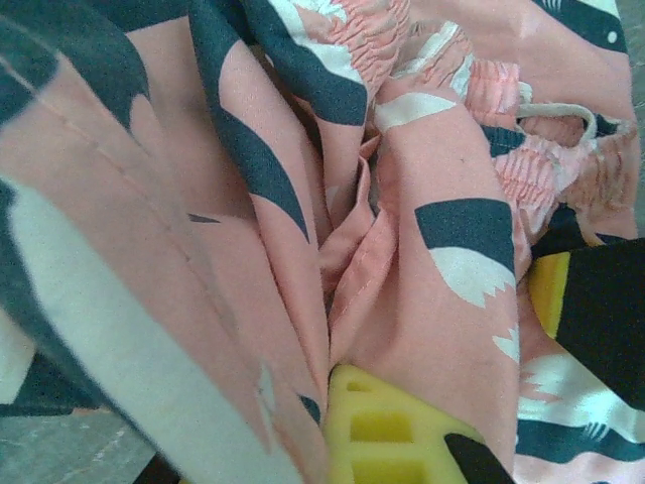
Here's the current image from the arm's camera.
Q: Not the pixel distance, the real one: how far is the point at [450, 435] from the point at [91, 415]?
A: Somewhere around 8.1 inches.
Q: What is the Euclidean distance between the point at [375, 455] and the point at [548, 77]?
A: The distance is about 6.5 inches.
Q: Find the distance between the point at [342, 401] and the point at [74, 456].
A: Roughly 8.0 inches in a straight line.
Q: Compare the depth of the point at [375, 455] and the point at [91, 415]; which is closer to the camera?
A: It's the point at [375, 455].
